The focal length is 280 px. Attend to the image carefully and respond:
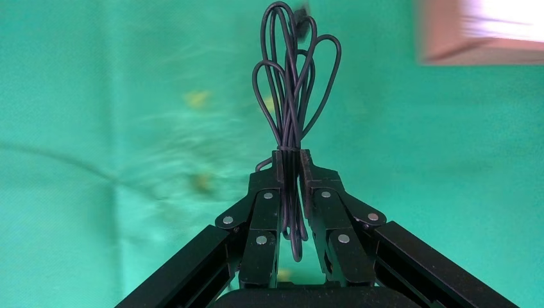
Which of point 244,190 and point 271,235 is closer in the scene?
point 271,235

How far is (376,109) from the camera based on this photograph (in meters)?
0.222

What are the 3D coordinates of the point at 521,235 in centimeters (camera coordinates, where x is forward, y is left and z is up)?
(27.7, -24.8, -7.8)

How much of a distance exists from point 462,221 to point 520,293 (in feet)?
0.389

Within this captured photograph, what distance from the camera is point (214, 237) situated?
0.091m

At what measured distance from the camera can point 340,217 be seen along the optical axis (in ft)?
0.327

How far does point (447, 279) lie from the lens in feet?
0.247

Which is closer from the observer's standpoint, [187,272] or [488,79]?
[187,272]

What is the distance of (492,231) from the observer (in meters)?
0.267

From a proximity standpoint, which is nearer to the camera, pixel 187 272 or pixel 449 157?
pixel 187 272

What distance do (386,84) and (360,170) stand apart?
0.235 feet

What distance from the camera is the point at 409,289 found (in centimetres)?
8.7

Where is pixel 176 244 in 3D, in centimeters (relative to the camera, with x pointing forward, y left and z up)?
(20.6, 7.2, -6.5)

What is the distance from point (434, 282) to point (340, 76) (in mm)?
170

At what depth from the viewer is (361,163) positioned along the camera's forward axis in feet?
0.733

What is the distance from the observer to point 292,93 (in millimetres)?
148

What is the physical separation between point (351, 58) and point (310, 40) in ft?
0.113

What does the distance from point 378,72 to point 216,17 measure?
0.129 m

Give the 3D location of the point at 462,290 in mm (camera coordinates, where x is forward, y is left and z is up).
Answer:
(72, -49, -35)

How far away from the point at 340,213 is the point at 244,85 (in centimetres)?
13.6

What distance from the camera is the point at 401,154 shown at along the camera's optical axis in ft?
0.759
